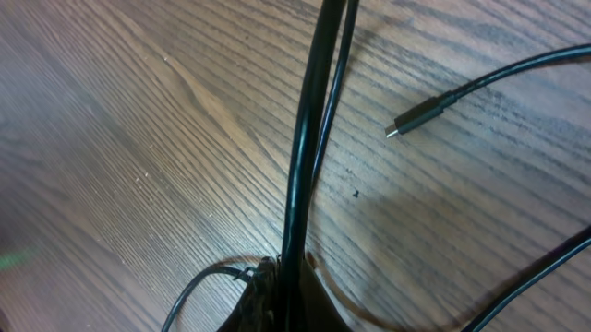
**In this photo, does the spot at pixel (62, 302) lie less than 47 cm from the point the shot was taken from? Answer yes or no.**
Yes

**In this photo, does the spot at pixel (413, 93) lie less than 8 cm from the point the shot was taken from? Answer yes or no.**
No

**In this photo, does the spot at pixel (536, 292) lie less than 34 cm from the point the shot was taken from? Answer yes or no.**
Yes

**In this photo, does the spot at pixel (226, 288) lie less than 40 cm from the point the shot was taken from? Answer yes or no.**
Yes

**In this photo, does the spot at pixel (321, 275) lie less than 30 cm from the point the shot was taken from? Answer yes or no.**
Yes

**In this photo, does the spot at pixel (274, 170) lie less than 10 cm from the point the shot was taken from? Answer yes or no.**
No

